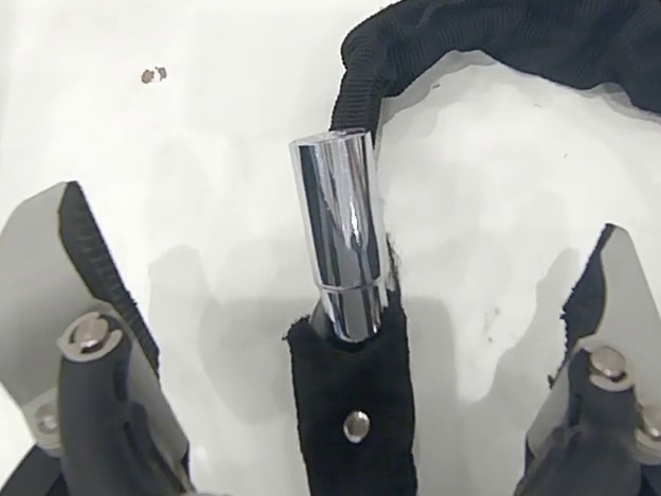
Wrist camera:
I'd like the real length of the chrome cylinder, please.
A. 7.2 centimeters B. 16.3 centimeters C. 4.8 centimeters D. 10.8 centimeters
C
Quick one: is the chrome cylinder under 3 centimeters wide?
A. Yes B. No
A
